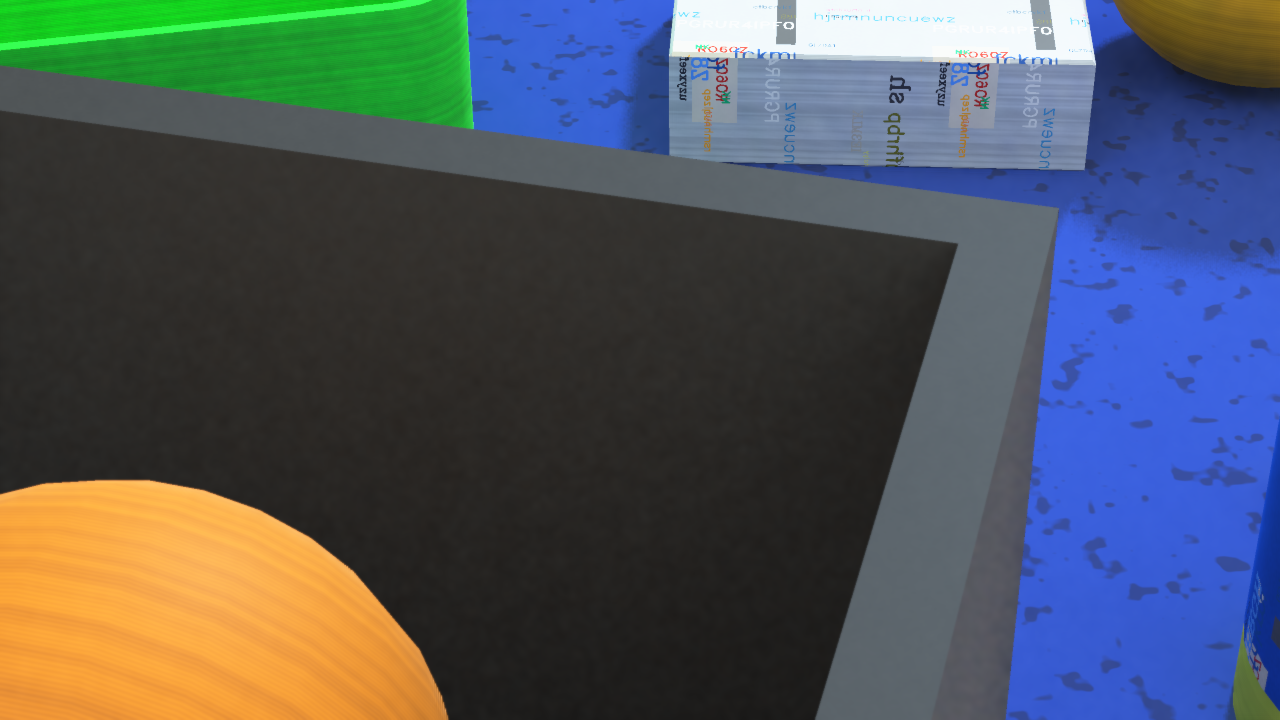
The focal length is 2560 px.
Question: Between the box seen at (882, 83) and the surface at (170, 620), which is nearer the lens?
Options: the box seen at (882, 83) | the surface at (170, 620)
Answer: the surface at (170, 620)

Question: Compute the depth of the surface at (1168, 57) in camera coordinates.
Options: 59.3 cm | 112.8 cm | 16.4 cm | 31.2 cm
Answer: 59.3 cm

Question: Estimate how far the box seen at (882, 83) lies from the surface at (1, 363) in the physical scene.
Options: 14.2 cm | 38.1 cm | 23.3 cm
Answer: 23.3 cm

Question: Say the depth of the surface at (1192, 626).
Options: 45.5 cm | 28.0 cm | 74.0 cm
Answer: 45.5 cm

